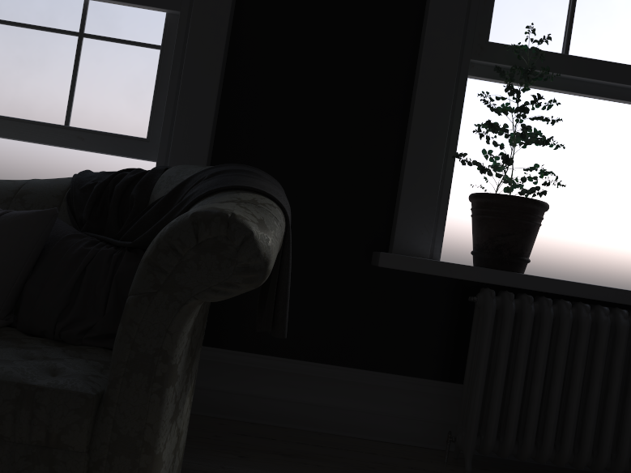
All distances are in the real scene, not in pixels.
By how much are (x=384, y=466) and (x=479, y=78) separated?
1901 mm

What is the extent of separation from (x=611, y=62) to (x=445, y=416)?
1913mm

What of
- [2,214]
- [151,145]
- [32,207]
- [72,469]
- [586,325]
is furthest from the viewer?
[151,145]

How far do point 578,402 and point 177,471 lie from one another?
1.86 meters

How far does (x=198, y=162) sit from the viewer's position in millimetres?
3391

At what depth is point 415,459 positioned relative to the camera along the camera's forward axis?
3261 millimetres

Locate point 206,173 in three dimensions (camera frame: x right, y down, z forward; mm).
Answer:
(-380, -218, 2503)

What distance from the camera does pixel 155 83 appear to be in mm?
3477

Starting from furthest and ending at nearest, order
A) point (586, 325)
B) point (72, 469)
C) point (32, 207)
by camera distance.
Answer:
1. point (586, 325)
2. point (32, 207)
3. point (72, 469)

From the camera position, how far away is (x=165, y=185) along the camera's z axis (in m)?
2.66

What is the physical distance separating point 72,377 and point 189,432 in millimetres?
1306

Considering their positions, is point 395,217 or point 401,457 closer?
point 401,457

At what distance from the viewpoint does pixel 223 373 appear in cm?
350

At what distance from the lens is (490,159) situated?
352 cm

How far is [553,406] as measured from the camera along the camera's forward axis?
318cm

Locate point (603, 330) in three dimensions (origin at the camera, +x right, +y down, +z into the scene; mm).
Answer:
(1287, 418, 3196)

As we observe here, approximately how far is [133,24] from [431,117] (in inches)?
59.5

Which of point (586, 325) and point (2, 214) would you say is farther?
point (586, 325)

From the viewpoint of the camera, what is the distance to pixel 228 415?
3.48 meters

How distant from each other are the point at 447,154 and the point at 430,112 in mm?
217

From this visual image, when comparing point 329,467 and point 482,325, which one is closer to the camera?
point 329,467

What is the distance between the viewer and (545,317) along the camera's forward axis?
3.20 metres

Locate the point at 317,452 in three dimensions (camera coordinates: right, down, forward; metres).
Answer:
(0.01, 0.94, 3.14)
